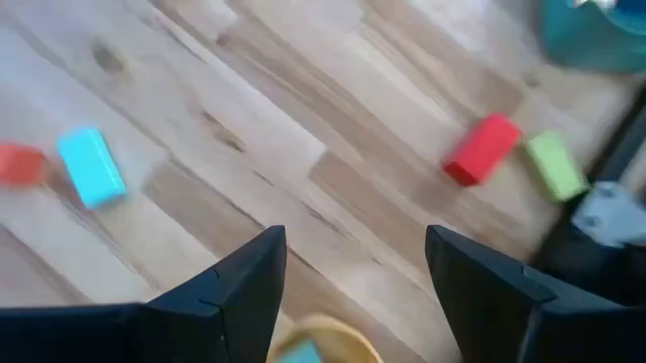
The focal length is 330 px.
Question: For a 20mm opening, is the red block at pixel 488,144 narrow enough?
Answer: No

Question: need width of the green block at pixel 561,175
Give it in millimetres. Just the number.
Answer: 32

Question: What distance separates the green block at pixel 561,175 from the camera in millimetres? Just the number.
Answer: 288

